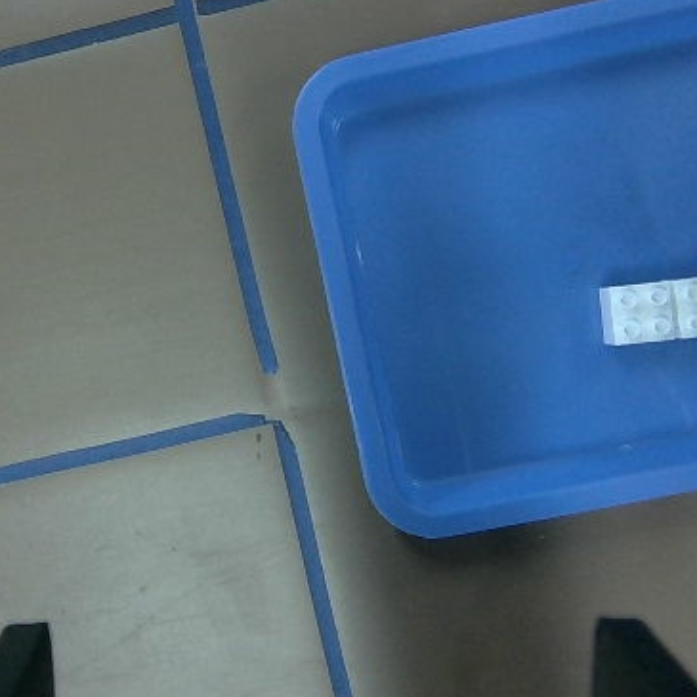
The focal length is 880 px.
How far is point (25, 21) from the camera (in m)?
0.525
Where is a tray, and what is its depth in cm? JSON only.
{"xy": [331, 233], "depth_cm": 48.3}
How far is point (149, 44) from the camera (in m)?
0.520
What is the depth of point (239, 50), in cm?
51.6
